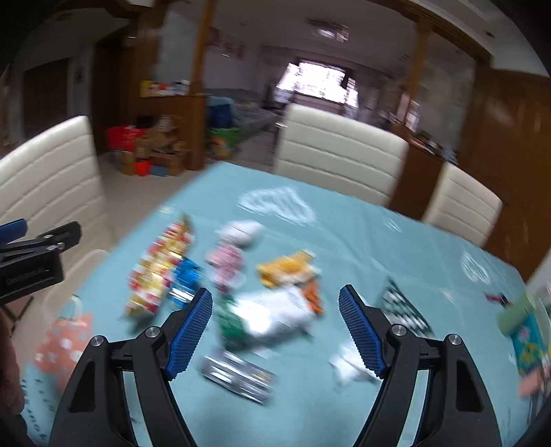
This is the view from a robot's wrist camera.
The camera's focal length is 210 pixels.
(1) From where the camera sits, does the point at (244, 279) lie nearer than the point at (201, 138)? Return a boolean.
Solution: True
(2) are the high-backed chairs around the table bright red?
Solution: No, the chairs are white or cream, not red.
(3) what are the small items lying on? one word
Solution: table
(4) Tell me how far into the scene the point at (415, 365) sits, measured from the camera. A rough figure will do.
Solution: 51 millimetres.
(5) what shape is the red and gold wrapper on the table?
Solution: long and narrow
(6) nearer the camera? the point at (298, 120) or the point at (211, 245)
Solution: The point at (211, 245).
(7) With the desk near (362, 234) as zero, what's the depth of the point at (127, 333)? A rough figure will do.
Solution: -242 millimetres.
